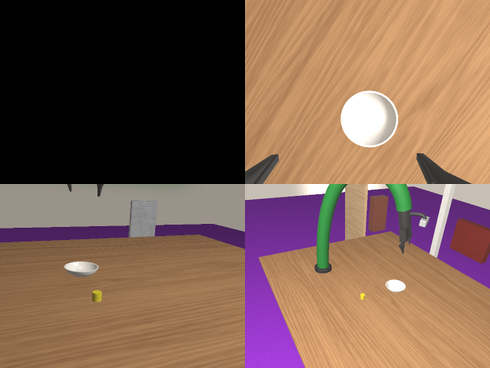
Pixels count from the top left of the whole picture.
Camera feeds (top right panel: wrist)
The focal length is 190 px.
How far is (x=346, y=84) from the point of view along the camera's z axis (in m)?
0.34

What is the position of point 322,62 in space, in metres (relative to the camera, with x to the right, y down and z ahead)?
(-0.079, -0.053, 0.342)

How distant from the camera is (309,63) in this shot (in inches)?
13.51

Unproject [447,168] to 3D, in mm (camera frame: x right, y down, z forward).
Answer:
(144, 138, 351)

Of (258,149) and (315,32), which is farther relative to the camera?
(258,149)

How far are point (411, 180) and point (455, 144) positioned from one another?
10.4 cm

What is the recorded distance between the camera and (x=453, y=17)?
1.075ft

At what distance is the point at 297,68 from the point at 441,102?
0.26 metres

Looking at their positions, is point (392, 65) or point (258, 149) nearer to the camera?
point (392, 65)

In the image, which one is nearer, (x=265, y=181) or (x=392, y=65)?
(x=392, y=65)

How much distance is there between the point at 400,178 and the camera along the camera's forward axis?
355mm

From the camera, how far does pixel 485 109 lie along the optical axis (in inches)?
13.34

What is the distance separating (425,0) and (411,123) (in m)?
0.21

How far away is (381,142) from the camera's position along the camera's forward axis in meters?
0.33

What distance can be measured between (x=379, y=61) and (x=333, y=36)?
0.296ft

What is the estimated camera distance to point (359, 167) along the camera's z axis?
35.6 cm

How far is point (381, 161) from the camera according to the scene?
1.161 ft
